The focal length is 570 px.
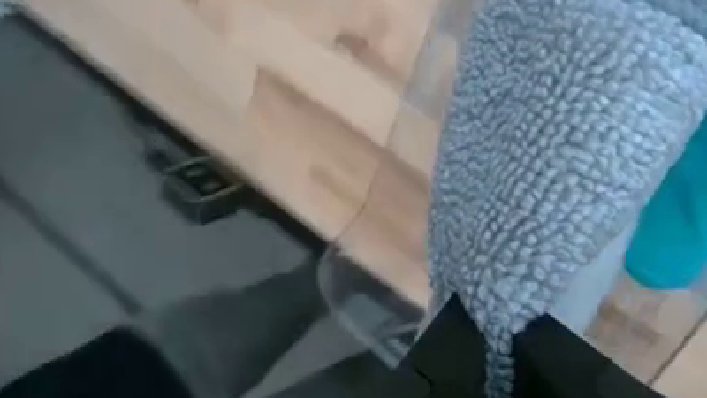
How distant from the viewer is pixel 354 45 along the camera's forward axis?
0.39 meters

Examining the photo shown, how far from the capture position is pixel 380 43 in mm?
376

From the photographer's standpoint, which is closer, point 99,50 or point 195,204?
point 195,204

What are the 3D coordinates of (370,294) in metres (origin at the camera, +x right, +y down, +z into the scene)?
(0.014, 0.074, 0.444)

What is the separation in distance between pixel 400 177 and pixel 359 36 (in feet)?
0.32

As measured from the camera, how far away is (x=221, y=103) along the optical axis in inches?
18.79

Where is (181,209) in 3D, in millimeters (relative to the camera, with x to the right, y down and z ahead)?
(-128, 8, 456)

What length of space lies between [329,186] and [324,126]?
4.5cm

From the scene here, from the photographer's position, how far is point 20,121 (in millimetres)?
660

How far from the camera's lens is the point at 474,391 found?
0.07 metres

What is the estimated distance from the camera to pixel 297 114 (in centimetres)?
43.4

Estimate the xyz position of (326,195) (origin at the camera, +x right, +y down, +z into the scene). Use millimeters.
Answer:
(-19, -2, 440)

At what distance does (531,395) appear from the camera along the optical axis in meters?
0.07

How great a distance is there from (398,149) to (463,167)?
0.28 meters

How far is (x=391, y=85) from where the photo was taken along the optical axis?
381mm

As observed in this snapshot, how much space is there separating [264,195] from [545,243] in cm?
39.6

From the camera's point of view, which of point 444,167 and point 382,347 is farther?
point 382,347

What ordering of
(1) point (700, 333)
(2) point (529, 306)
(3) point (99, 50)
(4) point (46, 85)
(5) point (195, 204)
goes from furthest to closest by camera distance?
(4) point (46, 85), (3) point (99, 50), (5) point (195, 204), (1) point (700, 333), (2) point (529, 306)

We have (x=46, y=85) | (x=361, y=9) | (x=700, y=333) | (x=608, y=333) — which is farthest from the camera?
(x=46, y=85)

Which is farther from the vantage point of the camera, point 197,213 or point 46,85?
point 46,85

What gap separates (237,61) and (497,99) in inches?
14.58

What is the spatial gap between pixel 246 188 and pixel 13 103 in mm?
334

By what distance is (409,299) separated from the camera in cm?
42.5
